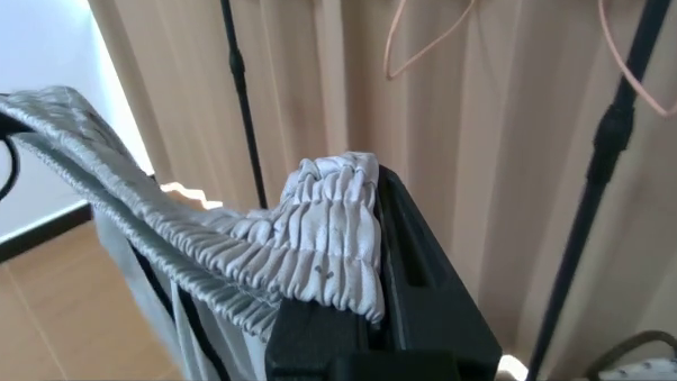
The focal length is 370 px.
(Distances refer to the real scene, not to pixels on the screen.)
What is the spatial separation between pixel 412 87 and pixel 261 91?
0.444m

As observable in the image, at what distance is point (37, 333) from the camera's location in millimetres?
1189

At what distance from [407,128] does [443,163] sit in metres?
0.103

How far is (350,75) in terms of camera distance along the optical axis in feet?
2.445

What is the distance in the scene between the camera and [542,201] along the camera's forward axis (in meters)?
0.681

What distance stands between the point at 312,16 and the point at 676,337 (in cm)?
84.7

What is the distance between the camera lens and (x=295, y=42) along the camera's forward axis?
0.784m

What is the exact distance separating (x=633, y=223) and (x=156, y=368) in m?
1.207

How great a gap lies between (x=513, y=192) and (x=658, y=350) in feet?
1.090

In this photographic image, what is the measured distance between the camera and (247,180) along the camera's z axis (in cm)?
118.3

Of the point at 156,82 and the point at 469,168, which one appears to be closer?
the point at 469,168

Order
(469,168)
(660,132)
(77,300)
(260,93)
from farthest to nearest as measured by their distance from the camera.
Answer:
(77,300) > (260,93) > (469,168) > (660,132)

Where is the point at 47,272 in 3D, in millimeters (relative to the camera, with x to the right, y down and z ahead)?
(-1168, 330, 1424)

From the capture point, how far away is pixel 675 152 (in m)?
0.536

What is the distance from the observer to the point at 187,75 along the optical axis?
104.3 centimetres

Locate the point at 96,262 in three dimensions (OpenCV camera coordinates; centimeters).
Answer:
(-98.1, 29.2, 144.3)

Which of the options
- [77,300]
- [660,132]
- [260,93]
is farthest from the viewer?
[77,300]

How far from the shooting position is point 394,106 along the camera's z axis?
0.758 meters

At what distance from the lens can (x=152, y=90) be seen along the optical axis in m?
1.196

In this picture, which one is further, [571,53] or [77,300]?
[77,300]

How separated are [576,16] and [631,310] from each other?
469 mm

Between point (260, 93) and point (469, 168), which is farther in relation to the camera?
point (260, 93)

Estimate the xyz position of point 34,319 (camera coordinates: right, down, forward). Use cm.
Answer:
(-106.6, 45.4, 124.0)
